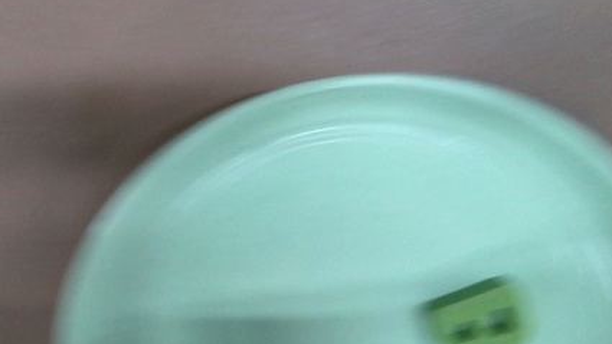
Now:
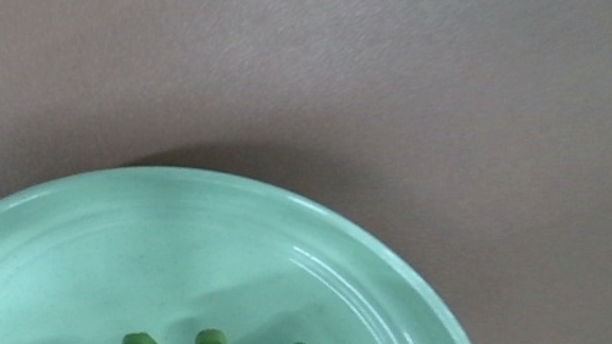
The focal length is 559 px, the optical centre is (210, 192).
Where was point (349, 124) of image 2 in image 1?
[589, 86]
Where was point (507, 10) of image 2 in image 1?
out of view
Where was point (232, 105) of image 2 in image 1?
[486, 46]
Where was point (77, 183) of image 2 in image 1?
[355, 85]
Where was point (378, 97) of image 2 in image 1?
out of view
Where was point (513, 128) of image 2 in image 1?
out of view
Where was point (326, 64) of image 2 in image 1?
[586, 24]
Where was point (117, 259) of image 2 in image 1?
[340, 169]
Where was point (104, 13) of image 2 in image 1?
out of view
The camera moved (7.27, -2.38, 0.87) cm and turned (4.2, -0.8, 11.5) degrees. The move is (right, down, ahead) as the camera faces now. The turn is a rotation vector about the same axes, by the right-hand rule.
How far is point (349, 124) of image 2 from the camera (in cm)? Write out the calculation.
Same point in image 1: (589, 86)
Lens distortion: small
Without the rotation = (589, 86) rotated by (-4.2, 0.8, -11.5) degrees = (570, 54)
Disparity in x = 570 - 349 = 221 px
Pixels from centre = 570 - 210 = 360 px
Depth = (focal length * move right - pixels from centre * move ahead) / disparity = (559 * 7.27 - 360 * 0.87) / 221 = (4063.93 - 313.2) / 221 = 3750.73 / 221 = 17.0 cm
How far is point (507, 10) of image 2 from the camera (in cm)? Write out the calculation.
Same point in image 1: out of view, so can't triangulate
Depth by eye ≈ 15.9 cm
